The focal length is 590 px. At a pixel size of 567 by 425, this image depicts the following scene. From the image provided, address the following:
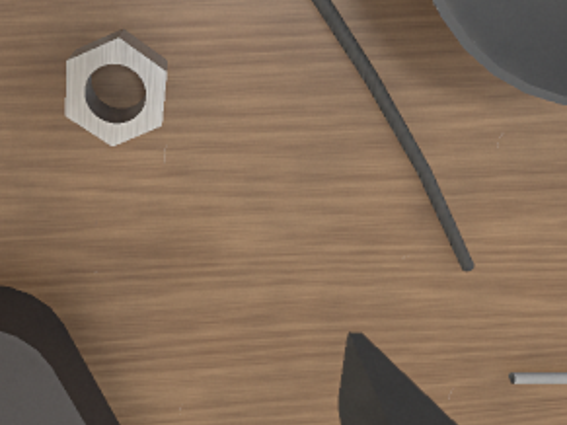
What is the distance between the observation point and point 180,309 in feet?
0.984

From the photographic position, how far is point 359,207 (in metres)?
0.289

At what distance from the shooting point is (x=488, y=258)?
0.316m

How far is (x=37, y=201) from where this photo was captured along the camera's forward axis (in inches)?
10.23

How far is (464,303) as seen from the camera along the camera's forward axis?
0.327 metres

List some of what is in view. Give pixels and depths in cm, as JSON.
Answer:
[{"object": "nut", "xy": [104, 114], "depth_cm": 23.4}]

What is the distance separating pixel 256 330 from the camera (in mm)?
314

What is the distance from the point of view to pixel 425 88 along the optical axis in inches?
10.50
